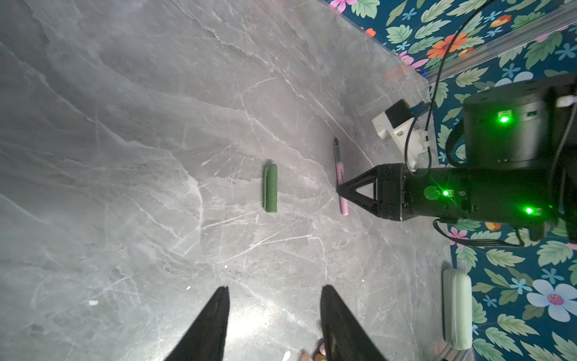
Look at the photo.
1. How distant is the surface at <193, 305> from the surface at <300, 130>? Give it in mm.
245 millimetres.
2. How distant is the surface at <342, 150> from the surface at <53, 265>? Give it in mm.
366 millimetres.
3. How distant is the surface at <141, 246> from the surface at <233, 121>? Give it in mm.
154 millimetres.
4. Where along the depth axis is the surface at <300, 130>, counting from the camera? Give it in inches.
12.0 inches.
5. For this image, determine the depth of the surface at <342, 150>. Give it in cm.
35.7 centimetres.
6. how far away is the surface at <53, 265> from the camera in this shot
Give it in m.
0.149 metres.
